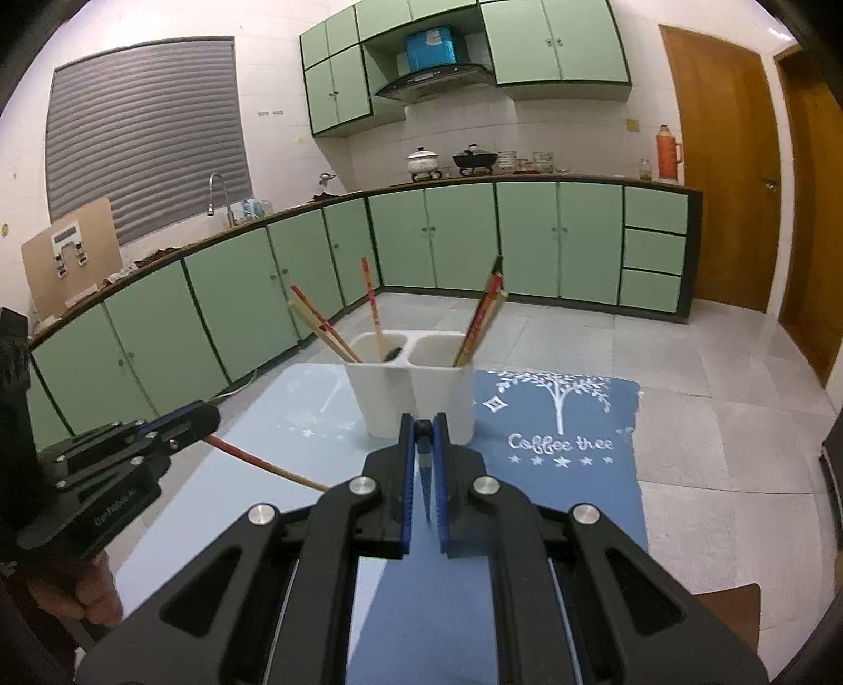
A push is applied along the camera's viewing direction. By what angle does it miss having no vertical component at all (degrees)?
29
